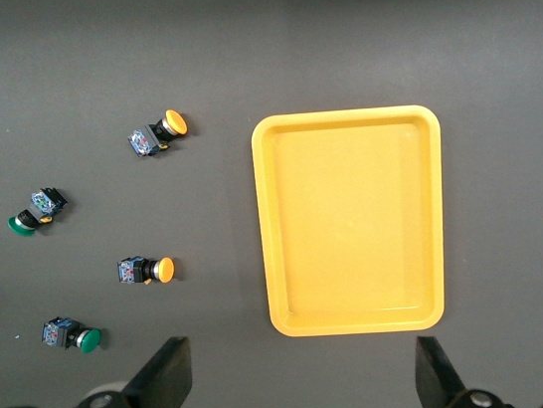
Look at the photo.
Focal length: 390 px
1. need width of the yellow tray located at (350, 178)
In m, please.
0.268 m
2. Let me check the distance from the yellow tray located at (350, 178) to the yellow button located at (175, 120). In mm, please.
268 mm
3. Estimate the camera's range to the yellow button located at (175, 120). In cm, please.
55.4 cm
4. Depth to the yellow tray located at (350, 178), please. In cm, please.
57.6 cm
